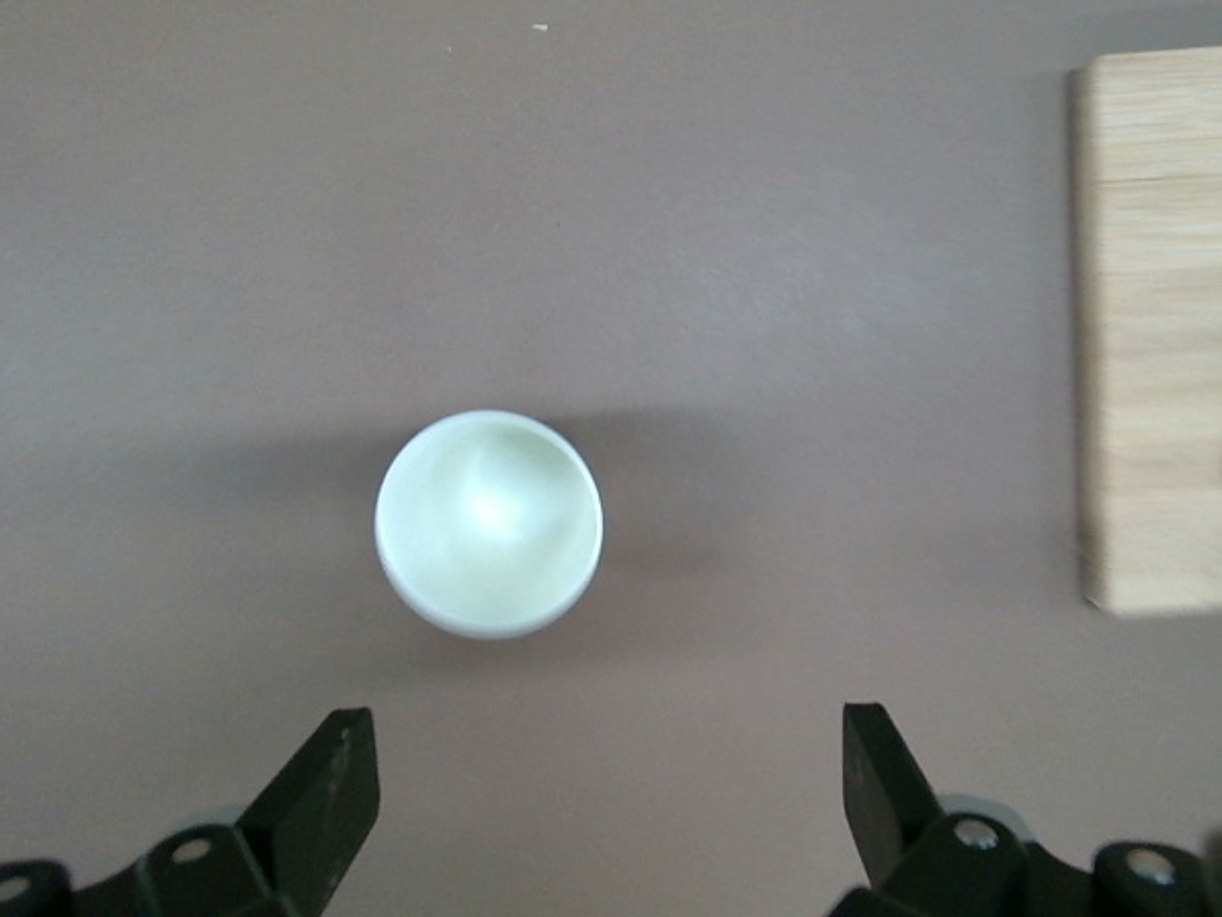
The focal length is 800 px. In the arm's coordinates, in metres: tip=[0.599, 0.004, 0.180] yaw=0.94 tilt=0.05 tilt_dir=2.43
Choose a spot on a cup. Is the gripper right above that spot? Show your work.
Cup: at (489, 501)
Where the gripper would land: (631, 534)
Error right in the picture: about -0.059 m
Error up in the picture: about 0.018 m
Picture right, in the arm's axes = (cos(yaw), sin(yaw)) = (cos(0.94), sin(0.94)) = (0.590, 0.808)
Picture up, in the arm's axes = (-sin(yaw), cos(yaw)) = (-0.808, 0.590)
Move = error right * picture right + error up * picture up = -0.059 * (0.590, 0.808) + 0.018 * (-0.808, 0.590) = (-0.049, -0.037) m
Goal = tip + move = (0.599, 0.004) + (-0.049, -0.037) = (0.550, -0.033) m
Distance to move = sqrt((-0.049)^2 + (-0.037)^2) = 0.061 m
Lined up (within 0.02 m)? 0.061 >= 0.02, so no
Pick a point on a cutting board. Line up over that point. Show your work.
Cutting board: at (1182, 128)
Where the gripper would land: (631, 534)
Error right in the picture: about 0.232 m
Error up in the picture: about 0.171 m
Picture right, in the arm's axes = (cos(yaw), sin(yaw)) = (cos(0.94), sin(0.94)) = (0.590, 0.808)
Picture up, in the arm's axes = (-sin(yaw), cos(yaw)) = (-0.808, 0.590)
Move = error right * picture right + error up * picture up = 0.232 * (0.590, 0.808) + 0.171 * (-0.808, 0.590) = (-0.001, 0.288) m
Goal = tip + move = (0.599, 0.004) + (-0.001, 0.288) = (0.598, 0.292) m
Distance to move = sqrt((-0.001)^2 + 0.288^2) = 0.288 m
Lined up to begin with (within 0.02 m)? 0.288 >= 0.02, so no
